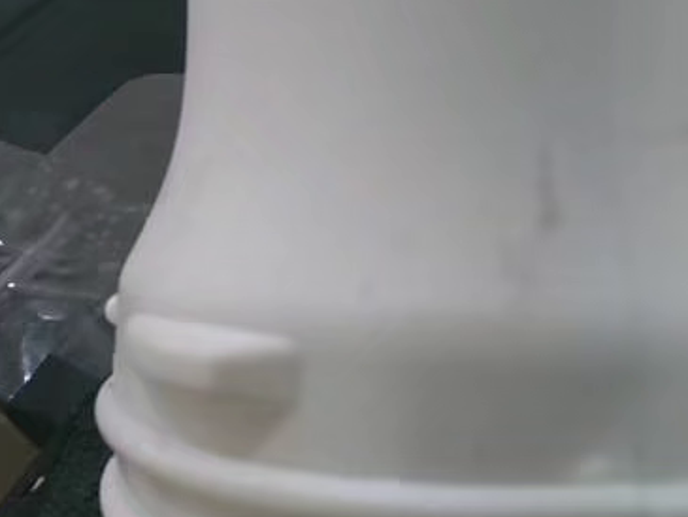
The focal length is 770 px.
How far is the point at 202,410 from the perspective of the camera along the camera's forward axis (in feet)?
0.193

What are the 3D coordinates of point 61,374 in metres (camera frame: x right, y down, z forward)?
(-0.070, 0.029, 0.187)

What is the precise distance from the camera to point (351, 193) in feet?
0.199

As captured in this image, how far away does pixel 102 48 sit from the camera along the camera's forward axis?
29.0cm

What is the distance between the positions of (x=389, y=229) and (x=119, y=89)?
23.3 centimetres

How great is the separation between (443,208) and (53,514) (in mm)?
41

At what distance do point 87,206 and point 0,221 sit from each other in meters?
0.028

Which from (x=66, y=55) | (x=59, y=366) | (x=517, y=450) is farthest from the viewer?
(x=66, y=55)

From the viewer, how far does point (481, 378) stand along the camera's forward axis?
5.5cm

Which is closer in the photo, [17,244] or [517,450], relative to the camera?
[517,450]

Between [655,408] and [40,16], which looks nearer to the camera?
[655,408]

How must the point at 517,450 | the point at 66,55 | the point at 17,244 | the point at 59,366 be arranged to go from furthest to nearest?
the point at 66,55 > the point at 17,244 > the point at 59,366 > the point at 517,450

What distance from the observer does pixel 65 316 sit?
200 mm

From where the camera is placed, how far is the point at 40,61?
0.290 metres

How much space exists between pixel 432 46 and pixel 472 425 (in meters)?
0.029

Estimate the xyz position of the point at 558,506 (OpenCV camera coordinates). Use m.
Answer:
(0.015, 0.017, 0.052)

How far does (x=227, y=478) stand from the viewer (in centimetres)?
5.7

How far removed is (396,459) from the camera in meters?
0.055

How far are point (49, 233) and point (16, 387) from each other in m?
0.053

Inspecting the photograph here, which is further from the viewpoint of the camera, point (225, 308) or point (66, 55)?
point (66, 55)

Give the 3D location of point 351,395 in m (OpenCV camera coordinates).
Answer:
(0.000, 0.010, 0.056)

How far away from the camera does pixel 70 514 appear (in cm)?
6.4
